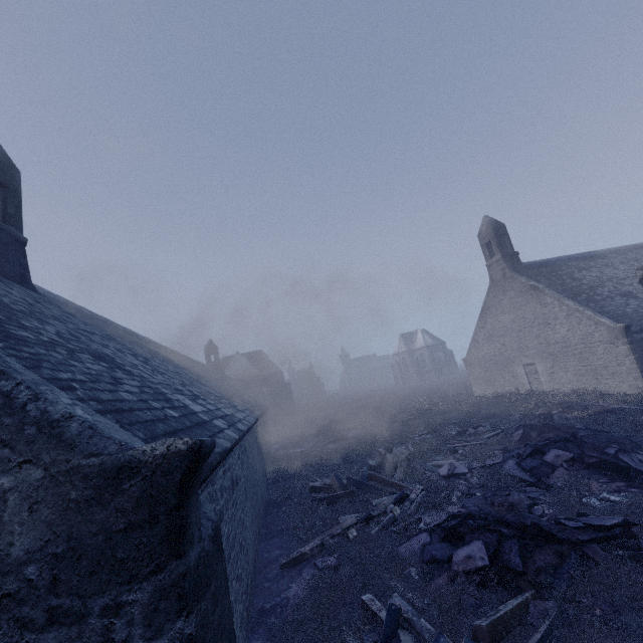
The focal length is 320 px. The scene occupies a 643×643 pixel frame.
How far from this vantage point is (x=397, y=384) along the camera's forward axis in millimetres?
78312

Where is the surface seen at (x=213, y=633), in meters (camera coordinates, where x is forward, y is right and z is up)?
(2.25, -0.75, -2.18)

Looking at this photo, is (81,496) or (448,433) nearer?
(81,496)

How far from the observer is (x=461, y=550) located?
16.5 feet

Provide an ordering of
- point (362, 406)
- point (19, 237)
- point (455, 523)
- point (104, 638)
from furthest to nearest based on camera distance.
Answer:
point (362, 406), point (19, 237), point (455, 523), point (104, 638)

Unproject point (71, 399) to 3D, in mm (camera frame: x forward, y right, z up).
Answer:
(2398, -1863, -581)

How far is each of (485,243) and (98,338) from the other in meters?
24.7

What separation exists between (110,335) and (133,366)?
144 inches

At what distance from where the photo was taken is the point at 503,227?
76.4 ft

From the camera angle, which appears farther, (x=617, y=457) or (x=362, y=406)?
(x=362, y=406)

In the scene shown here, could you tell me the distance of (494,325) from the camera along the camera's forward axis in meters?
24.4

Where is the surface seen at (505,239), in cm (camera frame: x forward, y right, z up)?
(2309, 1324, 588)

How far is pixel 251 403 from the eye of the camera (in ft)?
64.4

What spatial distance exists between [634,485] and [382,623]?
6.16 meters

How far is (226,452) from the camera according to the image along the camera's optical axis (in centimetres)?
501

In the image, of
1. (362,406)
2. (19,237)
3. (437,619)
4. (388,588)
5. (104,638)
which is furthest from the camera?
(362,406)

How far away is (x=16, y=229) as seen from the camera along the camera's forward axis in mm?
9586

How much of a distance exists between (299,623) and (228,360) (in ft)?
174

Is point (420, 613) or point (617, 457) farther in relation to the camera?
point (617, 457)

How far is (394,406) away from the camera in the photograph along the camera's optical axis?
3403 cm

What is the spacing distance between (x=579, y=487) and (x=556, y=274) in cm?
1921

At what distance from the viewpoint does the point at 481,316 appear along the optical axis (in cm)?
2558

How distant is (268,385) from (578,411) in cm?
4491
